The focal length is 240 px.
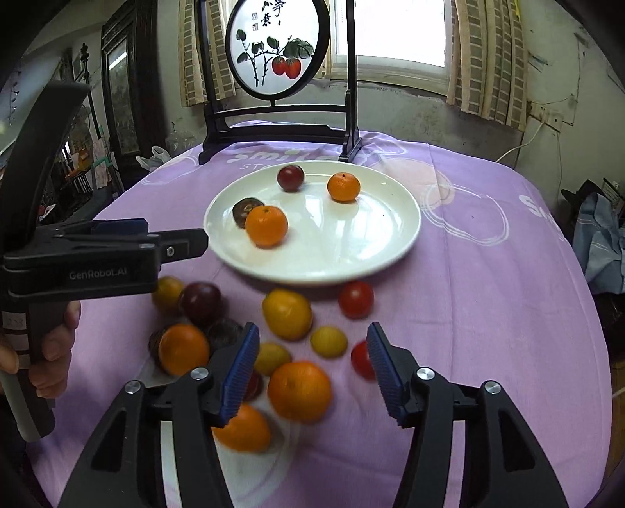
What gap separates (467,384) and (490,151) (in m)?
1.09

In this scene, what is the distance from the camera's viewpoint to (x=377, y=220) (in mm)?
291

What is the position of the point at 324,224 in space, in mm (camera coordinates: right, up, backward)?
(14, 51, -290)

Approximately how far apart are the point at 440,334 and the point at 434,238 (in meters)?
0.13

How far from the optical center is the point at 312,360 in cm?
17.8

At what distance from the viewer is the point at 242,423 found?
11.9 centimetres

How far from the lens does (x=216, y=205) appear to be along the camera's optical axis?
0.942 ft

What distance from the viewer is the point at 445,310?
0.20 m

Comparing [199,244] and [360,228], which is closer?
[199,244]

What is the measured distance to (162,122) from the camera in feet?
3.83

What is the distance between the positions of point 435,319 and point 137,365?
0.28 meters

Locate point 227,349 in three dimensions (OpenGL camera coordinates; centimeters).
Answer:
(-3.6, -3.4, -9.2)

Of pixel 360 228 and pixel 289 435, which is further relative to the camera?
pixel 360 228

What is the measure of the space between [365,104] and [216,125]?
705 millimetres

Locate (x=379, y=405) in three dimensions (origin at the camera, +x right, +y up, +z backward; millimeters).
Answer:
(48, -101, -150)

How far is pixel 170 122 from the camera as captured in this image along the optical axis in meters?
1.21

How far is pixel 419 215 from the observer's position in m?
0.25

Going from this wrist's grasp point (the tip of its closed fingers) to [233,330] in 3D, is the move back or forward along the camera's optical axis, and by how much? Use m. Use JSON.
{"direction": "forward", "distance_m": 0.050}

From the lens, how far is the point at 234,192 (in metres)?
0.32

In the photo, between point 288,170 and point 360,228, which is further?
point 288,170

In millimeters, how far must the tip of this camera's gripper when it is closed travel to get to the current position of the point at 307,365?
33

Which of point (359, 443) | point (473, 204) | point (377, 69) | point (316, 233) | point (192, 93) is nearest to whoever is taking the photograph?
point (359, 443)

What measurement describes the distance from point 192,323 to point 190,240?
3.47 inches

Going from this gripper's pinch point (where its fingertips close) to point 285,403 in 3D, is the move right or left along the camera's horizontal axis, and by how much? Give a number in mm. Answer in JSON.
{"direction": "left", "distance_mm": 19}

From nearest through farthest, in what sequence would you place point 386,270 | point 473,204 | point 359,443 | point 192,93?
point 359,443 → point 386,270 → point 473,204 → point 192,93

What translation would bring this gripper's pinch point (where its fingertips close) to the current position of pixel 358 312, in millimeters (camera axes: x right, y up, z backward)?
(36, -1, -64)

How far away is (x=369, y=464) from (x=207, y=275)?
0.23 meters
